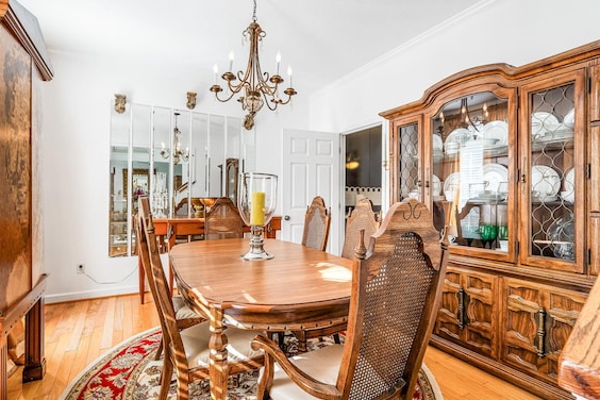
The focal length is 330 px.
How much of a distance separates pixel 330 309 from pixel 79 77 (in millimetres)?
3842

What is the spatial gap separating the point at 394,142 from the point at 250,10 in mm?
1619

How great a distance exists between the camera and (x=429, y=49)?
3168 mm

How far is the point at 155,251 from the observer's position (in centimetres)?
132

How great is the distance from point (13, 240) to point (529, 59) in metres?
3.25

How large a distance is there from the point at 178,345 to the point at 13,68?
52.7 inches

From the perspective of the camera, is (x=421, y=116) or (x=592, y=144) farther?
(x=421, y=116)

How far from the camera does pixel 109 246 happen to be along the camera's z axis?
12.2ft

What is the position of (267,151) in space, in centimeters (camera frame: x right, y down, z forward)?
(-46, -68, 468)

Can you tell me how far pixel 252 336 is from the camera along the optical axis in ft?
5.05

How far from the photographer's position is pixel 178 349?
4.44 feet

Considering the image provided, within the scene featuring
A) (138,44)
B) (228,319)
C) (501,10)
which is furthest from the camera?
(138,44)

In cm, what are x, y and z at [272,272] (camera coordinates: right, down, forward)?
(-13, 35, 160)

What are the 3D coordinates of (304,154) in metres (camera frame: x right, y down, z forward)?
(0.06, -0.57, 4.23)

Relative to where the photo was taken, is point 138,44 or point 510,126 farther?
point 138,44

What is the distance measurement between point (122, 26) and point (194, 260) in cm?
238

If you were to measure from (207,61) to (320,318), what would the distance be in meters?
3.40

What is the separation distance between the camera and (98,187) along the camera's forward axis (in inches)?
144

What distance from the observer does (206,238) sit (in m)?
3.11

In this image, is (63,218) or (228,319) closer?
(228,319)

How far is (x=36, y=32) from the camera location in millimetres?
1651

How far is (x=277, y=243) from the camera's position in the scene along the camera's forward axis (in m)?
2.72

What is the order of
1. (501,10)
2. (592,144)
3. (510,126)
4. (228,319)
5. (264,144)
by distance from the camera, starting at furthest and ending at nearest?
1. (264,144)
2. (501,10)
3. (510,126)
4. (592,144)
5. (228,319)
